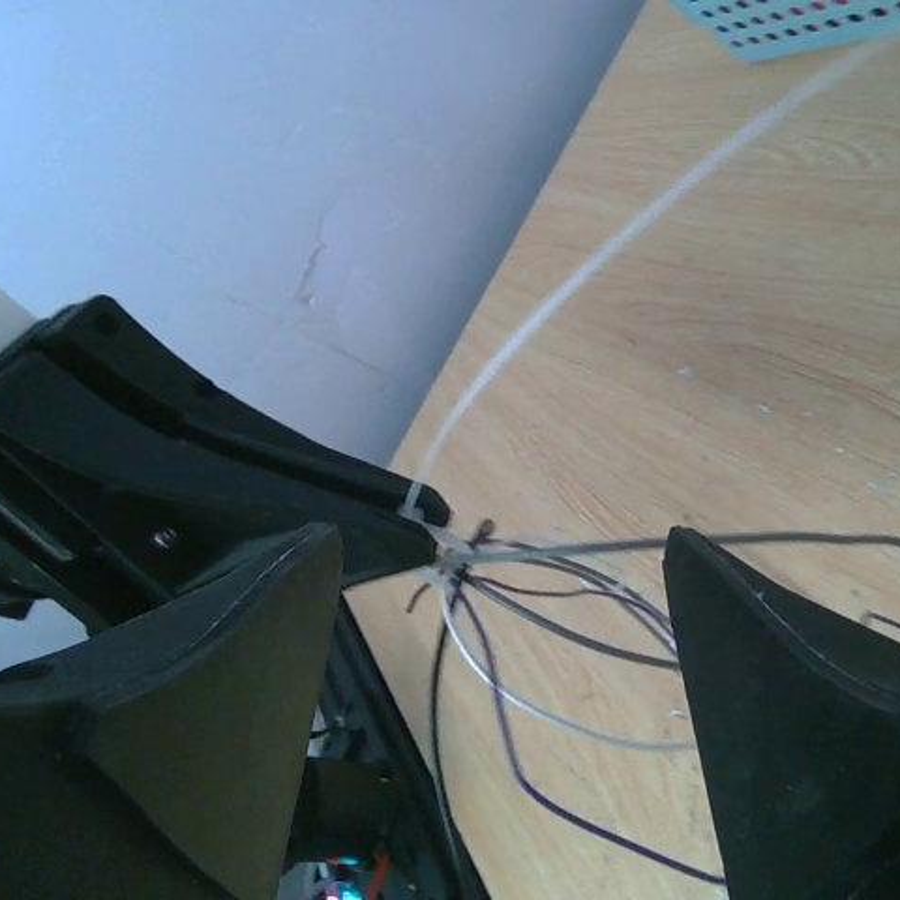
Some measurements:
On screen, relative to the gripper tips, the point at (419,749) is lower.
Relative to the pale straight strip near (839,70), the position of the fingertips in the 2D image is lower.
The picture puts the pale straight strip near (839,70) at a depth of 430 millimetres.
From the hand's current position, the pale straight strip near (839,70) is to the right.
